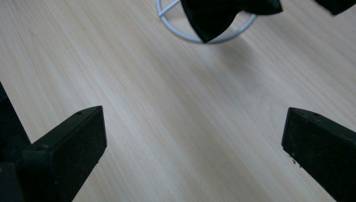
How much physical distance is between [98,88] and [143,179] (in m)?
0.123

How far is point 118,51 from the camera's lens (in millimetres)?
240

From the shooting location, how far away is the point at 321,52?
215 mm

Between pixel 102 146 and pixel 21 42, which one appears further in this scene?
pixel 21 42

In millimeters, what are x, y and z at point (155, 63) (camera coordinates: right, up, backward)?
(-28, 47, -231)

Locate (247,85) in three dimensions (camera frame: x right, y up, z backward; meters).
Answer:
(0.083, 0.018, -0.214)

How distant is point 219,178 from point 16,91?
0.280m

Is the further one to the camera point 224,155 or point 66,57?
point 66,57

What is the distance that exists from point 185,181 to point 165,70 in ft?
0.429

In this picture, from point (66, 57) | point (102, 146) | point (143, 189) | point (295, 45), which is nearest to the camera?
point (102, 146)

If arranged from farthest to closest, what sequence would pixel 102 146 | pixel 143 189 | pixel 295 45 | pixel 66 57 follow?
1. pixel 66 57
2. pixel 295 45
3. pixel 143 189
4. pixel 102 146

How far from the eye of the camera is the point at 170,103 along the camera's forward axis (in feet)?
0.715

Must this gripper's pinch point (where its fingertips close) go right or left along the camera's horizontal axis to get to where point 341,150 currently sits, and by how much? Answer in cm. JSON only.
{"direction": "right", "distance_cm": 4.8}

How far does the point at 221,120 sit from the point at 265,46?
0.107m

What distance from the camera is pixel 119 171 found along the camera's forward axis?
0.675 feet

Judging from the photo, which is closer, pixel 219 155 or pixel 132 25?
pixel 219 155

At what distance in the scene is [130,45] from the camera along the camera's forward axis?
240 millimetres

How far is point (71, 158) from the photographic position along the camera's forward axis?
6.4 centimetres

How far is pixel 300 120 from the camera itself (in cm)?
8.0

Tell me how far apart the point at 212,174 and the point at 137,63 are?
159 millimetres

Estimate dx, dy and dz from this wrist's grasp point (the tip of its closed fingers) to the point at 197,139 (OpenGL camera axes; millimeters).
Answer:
(14, -38, -94)

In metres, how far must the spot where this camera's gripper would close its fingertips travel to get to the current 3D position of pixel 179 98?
0.106

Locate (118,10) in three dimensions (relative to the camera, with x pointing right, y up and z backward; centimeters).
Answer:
(-8.2, 12.6, -25.4)

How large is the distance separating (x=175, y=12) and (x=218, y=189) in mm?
224

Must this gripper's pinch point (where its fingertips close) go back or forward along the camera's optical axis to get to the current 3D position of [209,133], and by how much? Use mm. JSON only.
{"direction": "forward", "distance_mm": 94}

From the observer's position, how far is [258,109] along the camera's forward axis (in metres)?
0.207

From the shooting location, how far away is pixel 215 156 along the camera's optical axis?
0.658 feet
